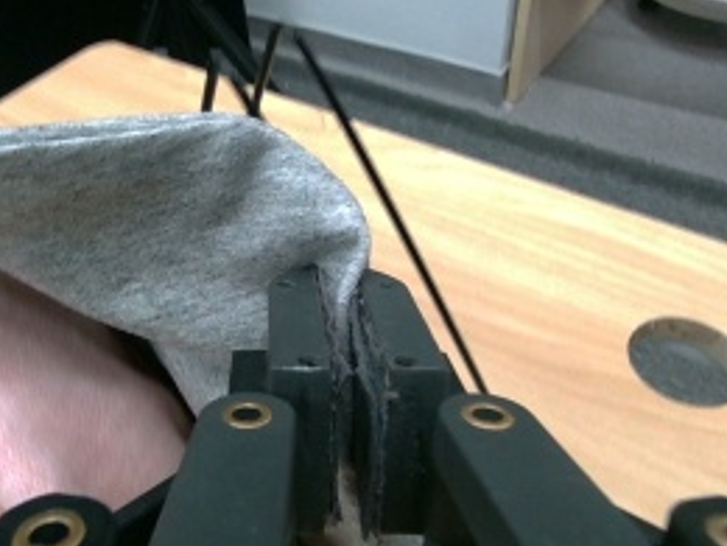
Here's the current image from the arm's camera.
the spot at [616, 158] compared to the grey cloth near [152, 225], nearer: the grey cloth near [152, 225]
